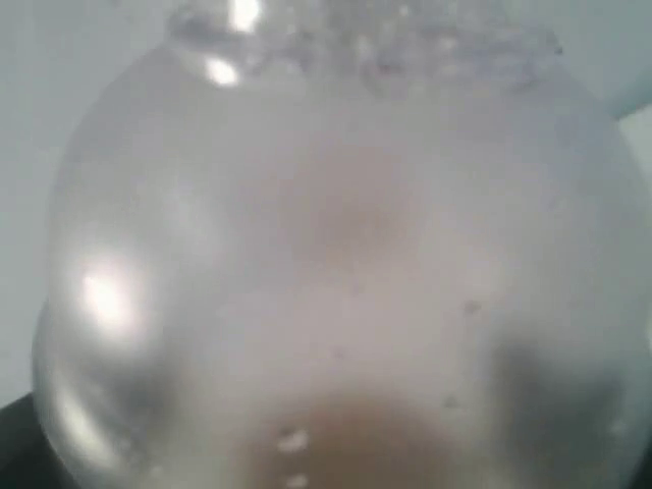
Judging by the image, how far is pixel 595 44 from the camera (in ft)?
1.53

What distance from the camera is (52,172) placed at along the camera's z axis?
0.41 m

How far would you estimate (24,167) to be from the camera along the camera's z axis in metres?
0.41

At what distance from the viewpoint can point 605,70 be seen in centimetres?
48.4
